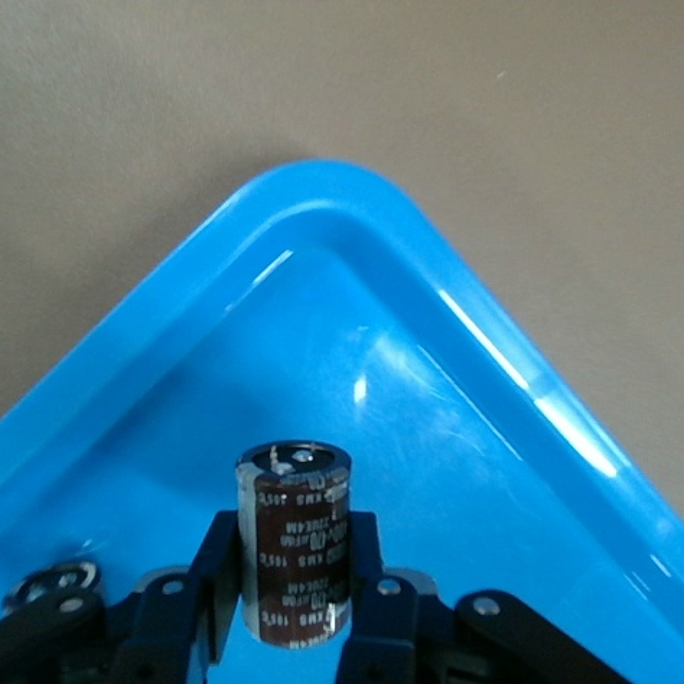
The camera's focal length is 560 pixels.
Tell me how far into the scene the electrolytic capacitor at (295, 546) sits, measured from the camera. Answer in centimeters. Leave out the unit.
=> 13.5
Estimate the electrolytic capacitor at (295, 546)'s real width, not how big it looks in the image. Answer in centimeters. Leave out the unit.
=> 2.7
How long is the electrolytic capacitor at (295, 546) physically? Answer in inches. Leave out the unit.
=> 2.1
